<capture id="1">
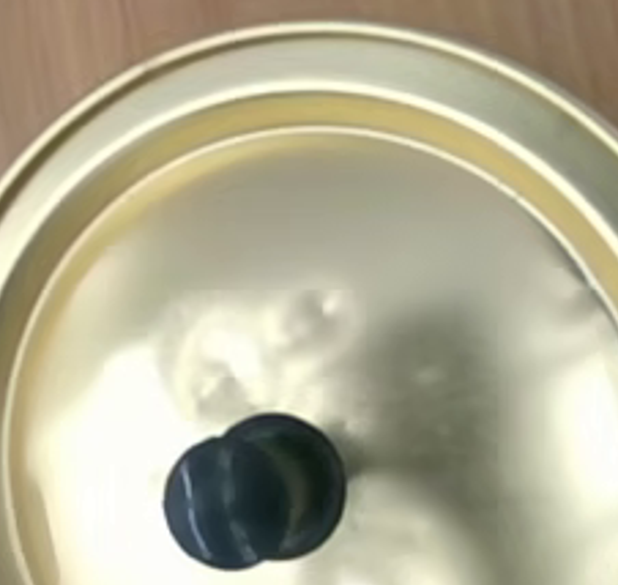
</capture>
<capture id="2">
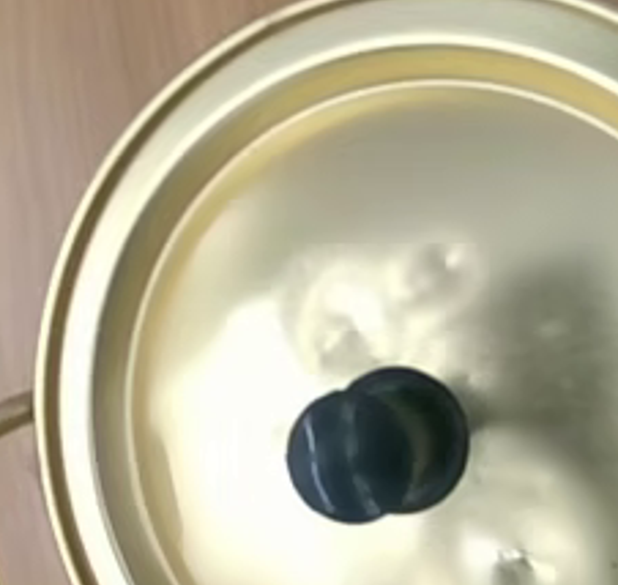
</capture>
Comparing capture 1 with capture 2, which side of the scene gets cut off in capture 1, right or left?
Left.
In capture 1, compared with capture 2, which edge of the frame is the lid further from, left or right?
Right.
